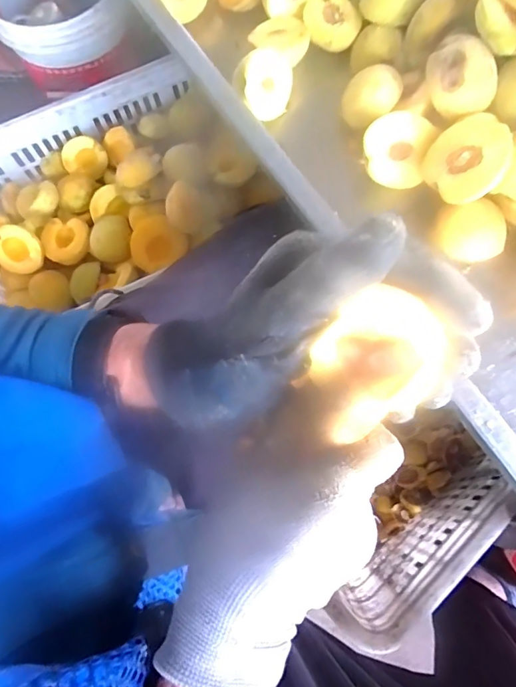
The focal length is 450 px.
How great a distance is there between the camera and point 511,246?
1.466 feet

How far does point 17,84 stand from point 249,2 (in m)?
0.833

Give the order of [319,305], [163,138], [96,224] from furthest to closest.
[163,138] > [96,224] > [319,305]

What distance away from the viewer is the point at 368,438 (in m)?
0.204

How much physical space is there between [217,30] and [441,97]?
1.113 ft

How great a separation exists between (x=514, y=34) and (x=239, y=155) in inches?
13.88

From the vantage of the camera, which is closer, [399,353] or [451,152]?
[399,353]

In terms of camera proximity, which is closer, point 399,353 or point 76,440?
point 399,353

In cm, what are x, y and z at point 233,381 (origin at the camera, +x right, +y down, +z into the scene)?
(-1.1, 1.6, 19.9)

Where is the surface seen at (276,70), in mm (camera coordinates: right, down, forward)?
(19, -278, 462)

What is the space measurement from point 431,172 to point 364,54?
0.585ft

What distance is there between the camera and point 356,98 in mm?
452

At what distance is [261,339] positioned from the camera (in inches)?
7.21

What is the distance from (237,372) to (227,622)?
0.112 metres

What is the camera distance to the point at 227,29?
0.593m

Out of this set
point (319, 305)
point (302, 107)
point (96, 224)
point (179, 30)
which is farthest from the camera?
point (96, 224)

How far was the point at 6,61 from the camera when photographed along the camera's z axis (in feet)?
3.404

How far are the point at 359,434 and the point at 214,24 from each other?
60.2 centimetres

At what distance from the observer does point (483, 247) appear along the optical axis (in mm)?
432

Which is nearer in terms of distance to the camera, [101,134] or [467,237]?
[467,237]

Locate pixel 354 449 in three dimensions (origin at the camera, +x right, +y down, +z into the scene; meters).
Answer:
(0.043, 0.047, 0.203)

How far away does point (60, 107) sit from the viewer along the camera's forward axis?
2.310 feet

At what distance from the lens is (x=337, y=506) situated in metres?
0.205
